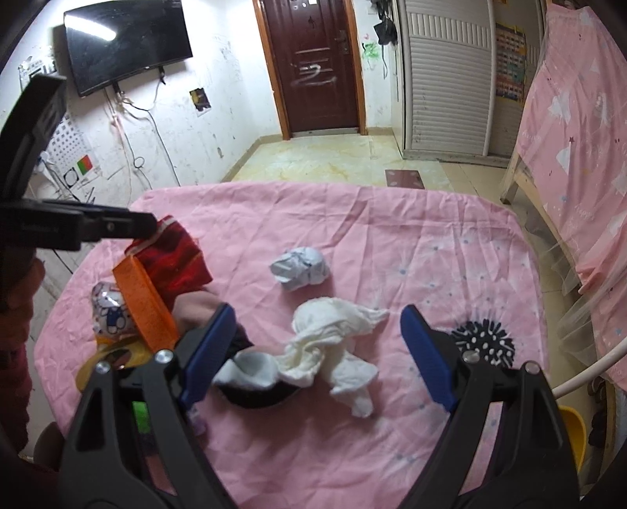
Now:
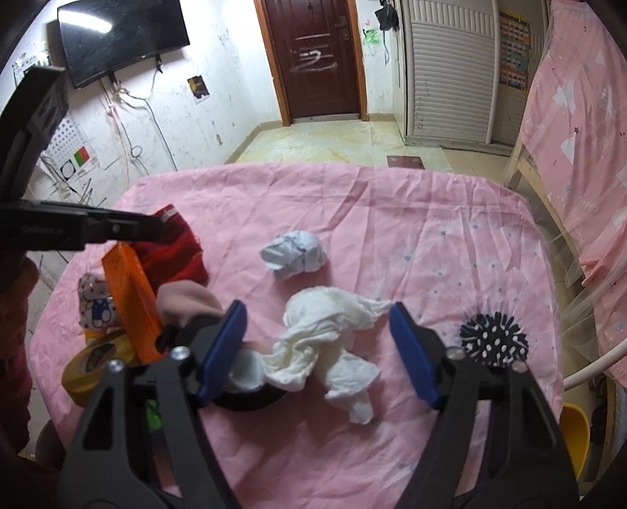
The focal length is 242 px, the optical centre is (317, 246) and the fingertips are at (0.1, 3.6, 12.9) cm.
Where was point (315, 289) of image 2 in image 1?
[320, 300]
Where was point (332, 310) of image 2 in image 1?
[335, 317]
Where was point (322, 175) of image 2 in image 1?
[324, 194]
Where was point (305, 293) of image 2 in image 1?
[311, 302]
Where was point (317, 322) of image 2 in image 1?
[323, 327]
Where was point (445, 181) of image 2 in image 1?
[439, 199]
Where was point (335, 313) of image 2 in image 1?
[338, 320]
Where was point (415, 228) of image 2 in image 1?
[410, 244]
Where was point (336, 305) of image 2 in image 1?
[339, 313]
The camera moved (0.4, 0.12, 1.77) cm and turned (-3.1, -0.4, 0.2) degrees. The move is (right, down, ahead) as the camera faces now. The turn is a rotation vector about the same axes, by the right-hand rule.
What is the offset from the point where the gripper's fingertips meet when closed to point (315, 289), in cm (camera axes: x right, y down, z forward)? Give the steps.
In image 1: (320, 300)
Lens distortion: small
With the camera's turn undone = (320, 300) rotated by (3.1, 0.4, -0.2) degrees = (322, 286)
Disparity in x = 322 − 315 = 7 px, too small to triangulate
Estimated depth ≈ 12.9 cm
Right of the camera = (x − centre x) × depth / focal length = (315 − 317) × 12.9 / 242 = -0.1 cm
Down from the camera = (y − centre y) × depth / focal length = (289 − 246) × 12.9 / 242 = 2.3 cm
Offset = (right, down, depth) − fingertips = (-0.1, 2.3, 12.9) − (0.1, 3.6, 12.9) = (-0.2, -1.3, 0.0) cm
Between the fingers? maybe
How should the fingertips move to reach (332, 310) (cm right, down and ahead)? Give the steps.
In image 1: (335, 317)
Lens distortion: small
With the camera's turn undone = (335, 317) rotated by (3.1, 0.4, -0.2) degrees = (337, 303)
Disparity in y = 303 − 310 = -7 px, too small to triangulate
Estimated depth ≈ 11.2 cm
Right of the camera = (x − centre x) × depth / focal length = (332 − 317) × 11.2 / 242 = 0.7 cm
Down from the camera = (y − centre y) × depth / focal length = (310 − 246) × 11.2 / 242 = 3.0 cm
Offset = (right, down, depth) − fingertips = (0.7, 3.0, 11.2) − (0.1, 3.6, 12.9) = (0.6, -0.6, -1.7) cm
Between the fingers? maybe
